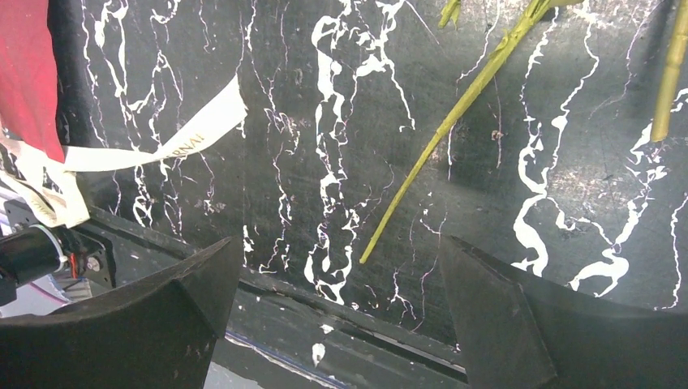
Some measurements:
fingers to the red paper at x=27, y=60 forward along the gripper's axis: 249 millimetres
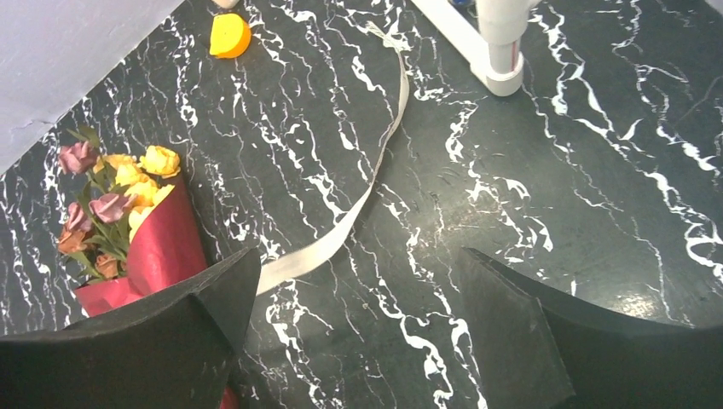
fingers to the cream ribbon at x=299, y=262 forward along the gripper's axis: 153 millimetres
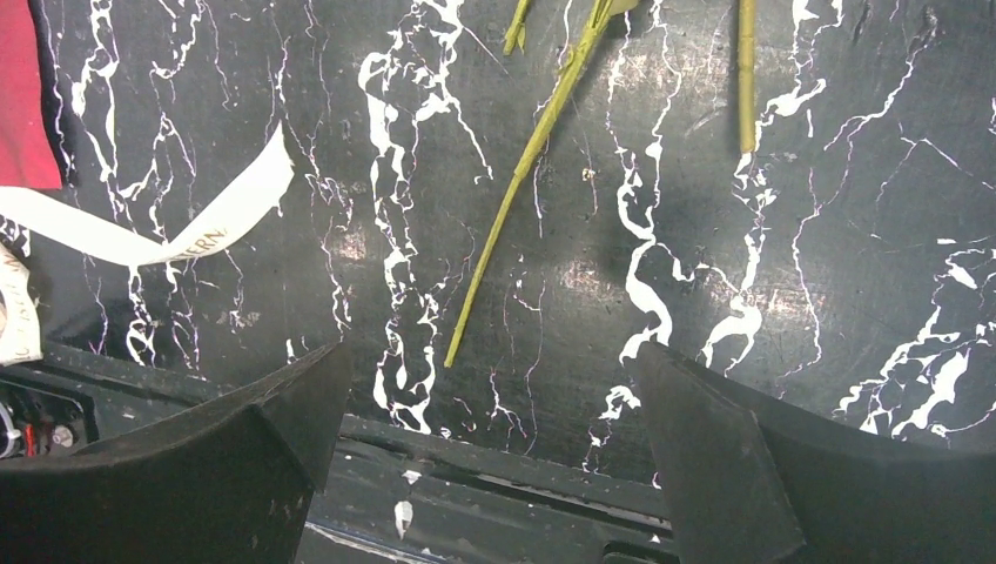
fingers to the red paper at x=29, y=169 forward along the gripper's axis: 203 millimetres
